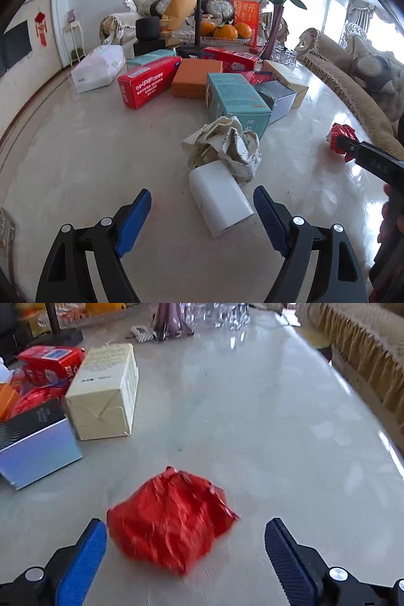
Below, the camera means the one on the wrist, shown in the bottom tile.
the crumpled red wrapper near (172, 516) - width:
5.4 cm
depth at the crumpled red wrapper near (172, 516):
11.8 cm
